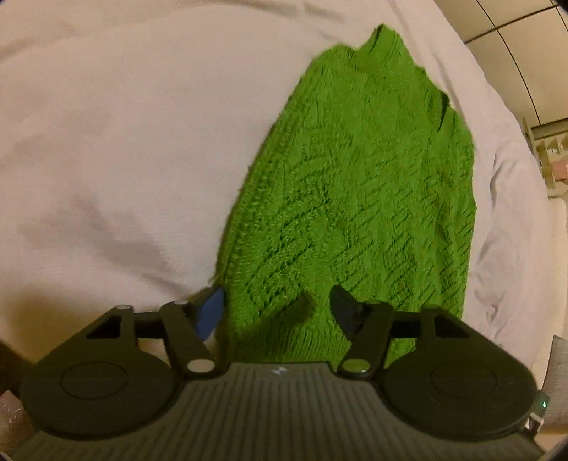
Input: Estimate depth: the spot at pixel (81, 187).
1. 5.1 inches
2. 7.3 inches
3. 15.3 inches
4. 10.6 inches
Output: 1. 5.1 inches
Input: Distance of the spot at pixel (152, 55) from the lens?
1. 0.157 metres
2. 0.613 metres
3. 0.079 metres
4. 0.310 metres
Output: 1. 0.157 metres
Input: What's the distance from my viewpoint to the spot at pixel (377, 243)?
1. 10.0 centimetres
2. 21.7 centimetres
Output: 2. 21.7 centimetres
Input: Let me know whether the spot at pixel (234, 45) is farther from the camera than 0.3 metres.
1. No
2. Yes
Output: 1. No
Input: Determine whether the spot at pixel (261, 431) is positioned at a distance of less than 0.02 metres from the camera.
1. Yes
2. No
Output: 2. No
